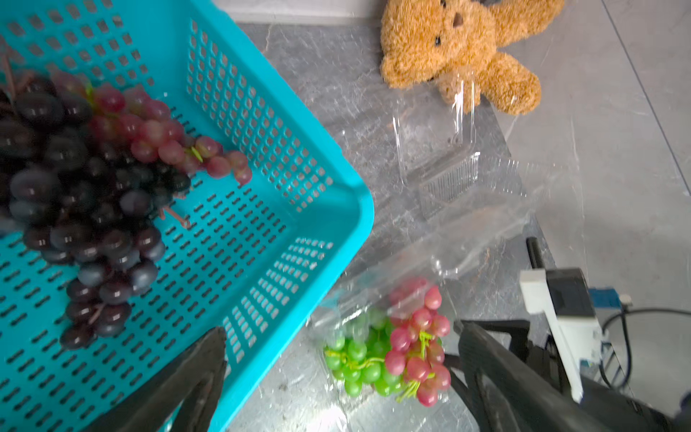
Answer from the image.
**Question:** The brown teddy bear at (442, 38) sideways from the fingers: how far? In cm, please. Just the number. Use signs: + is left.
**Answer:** -13.8

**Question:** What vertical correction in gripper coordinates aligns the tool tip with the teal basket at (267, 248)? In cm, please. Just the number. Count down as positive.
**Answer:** 6.7

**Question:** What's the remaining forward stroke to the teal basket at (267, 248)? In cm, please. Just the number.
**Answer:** 15.2

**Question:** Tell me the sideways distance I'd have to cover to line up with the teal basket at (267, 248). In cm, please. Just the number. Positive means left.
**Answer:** 8.3

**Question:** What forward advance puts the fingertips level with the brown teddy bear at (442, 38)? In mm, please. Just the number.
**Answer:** 339

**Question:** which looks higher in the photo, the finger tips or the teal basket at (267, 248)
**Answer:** the teal basket at (267, 248)

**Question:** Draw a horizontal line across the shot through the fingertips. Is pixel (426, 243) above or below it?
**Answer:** above

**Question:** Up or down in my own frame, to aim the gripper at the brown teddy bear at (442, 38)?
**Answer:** up

